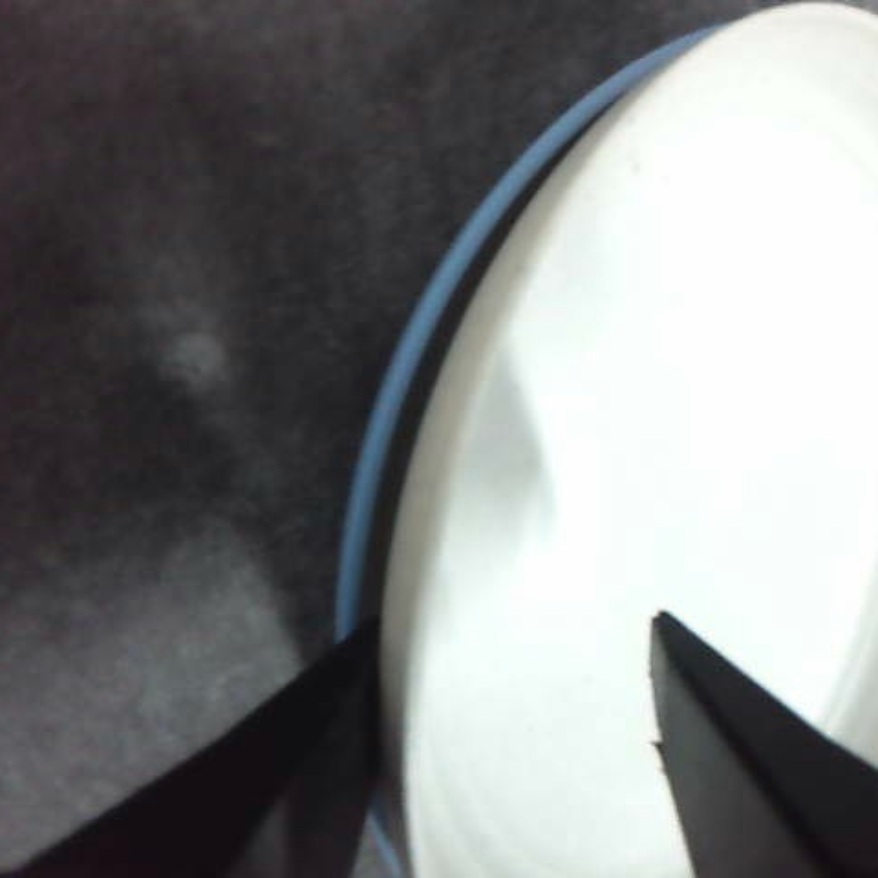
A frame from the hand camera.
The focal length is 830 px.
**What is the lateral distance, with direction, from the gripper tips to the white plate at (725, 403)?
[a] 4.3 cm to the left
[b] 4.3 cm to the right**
b

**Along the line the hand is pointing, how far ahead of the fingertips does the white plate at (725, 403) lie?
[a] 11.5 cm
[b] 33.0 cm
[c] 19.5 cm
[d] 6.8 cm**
d

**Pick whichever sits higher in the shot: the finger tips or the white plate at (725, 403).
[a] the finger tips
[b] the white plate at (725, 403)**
b

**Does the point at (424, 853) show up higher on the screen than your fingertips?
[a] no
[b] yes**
a

